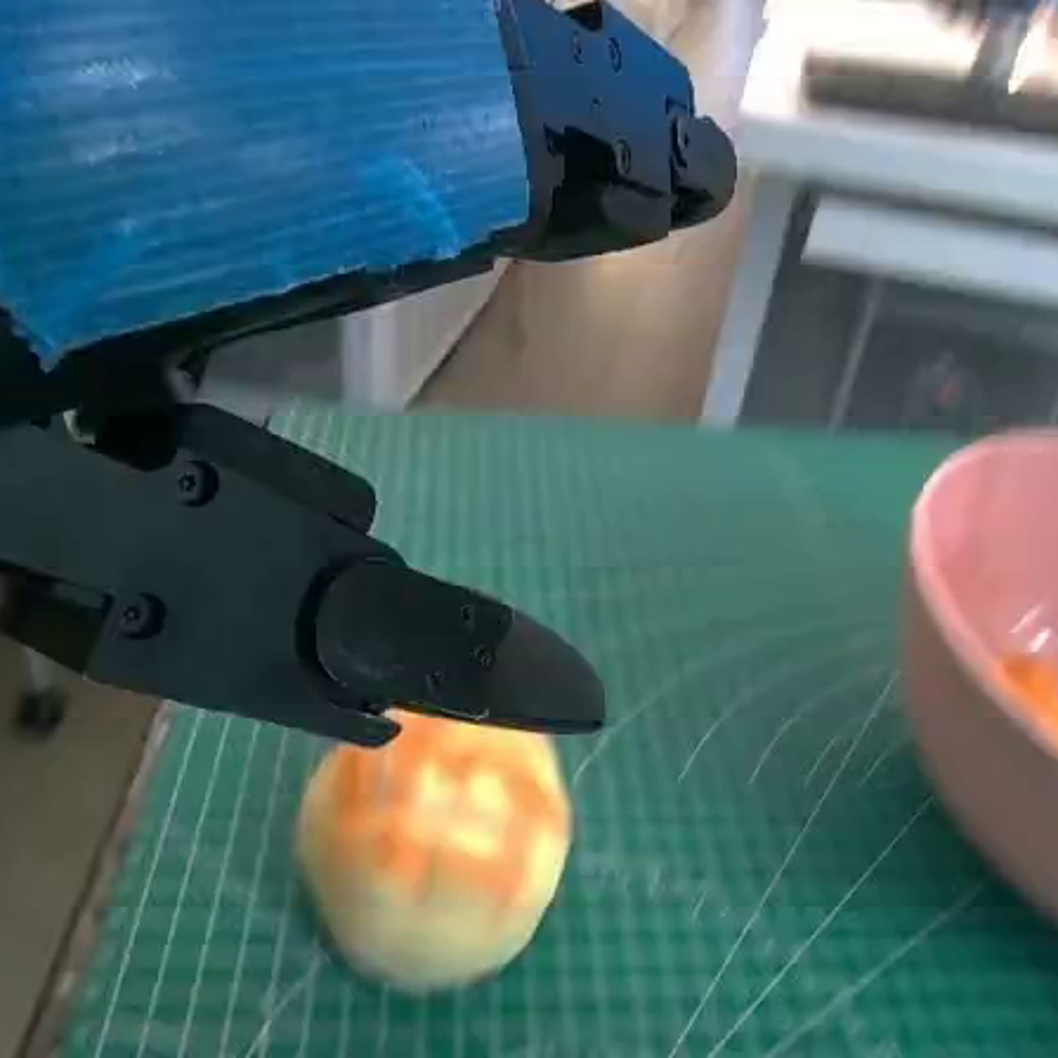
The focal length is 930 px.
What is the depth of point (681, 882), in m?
0.271
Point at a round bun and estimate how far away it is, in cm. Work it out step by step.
Pixel: (430, 844)
Edges: (295, 832), (558, 876)
Apparent span = sqrt((558 - 295)^2 + (876 - 832)^2) = 267 px
Physical span ≈ 7.0 cm
Depth = focal length * physical span / apparent span = 930 * 7.0 / 267 = 24.4 cm
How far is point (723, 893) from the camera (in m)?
0.270
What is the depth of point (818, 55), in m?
1.040
